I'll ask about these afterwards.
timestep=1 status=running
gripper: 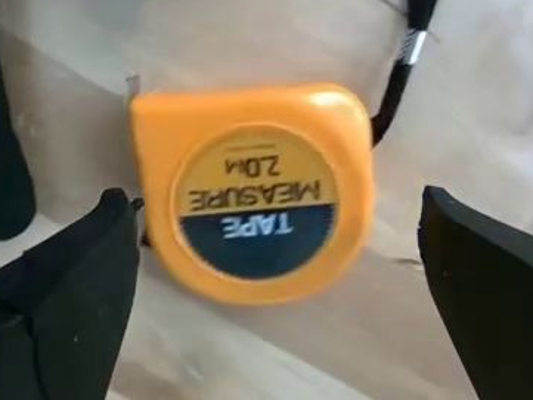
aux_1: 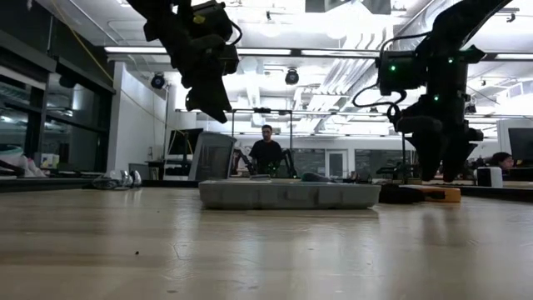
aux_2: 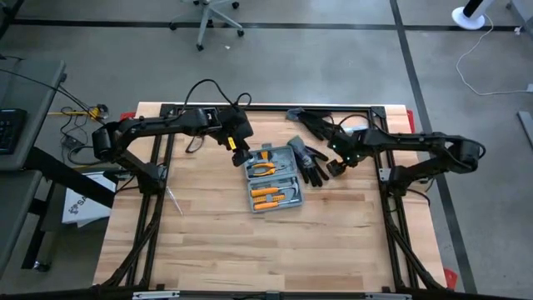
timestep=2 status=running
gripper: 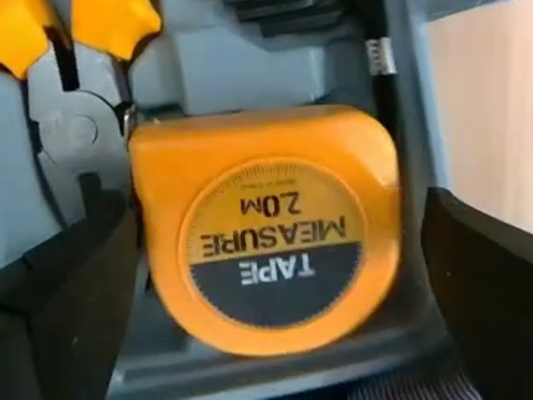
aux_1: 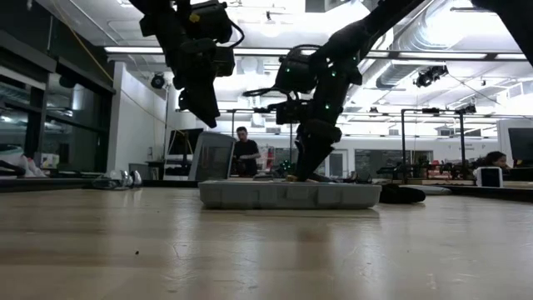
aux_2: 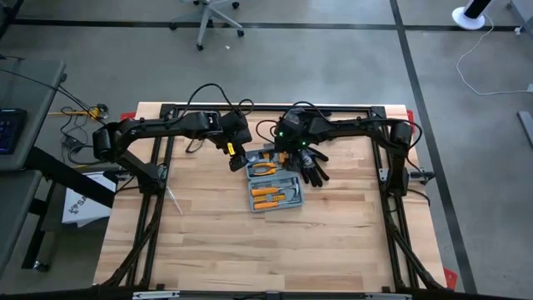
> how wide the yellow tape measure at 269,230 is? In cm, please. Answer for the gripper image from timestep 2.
5.4 cm.
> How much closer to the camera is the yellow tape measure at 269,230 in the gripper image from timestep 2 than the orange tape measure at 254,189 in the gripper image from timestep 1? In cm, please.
2.5 cm.
